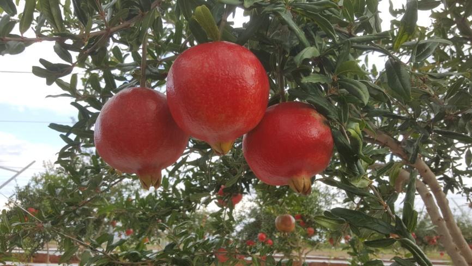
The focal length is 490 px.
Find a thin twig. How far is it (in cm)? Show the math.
Position in the image: (144, 61)
Opposite edges: (143, 87), (146, 32)
Size in pixels = √((146 − 143)² + (87 − 32)²) = 55 px
Physical size ≈ 5.1 cm
Distance from the camera = focal length × physical size ÷ size in pixels = 490 × 5.1 ÷ 55 = 45.4 cm
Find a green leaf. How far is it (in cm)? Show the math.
Position in the image: (363, 220)
Opposite edges: (331, 210), (394, 231)
Size in pixels = √((394 − 331)² + (231 − 210)²) = 66 px
Physical size ≈ 5.5 cm
Distance from the camera = focal length × physical size ÷ size in pixels = 490 × 5.5 ÷ 66 = 40.8 cm
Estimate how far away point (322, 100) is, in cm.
40.3
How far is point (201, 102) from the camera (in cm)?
36.8
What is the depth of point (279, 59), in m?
0.43
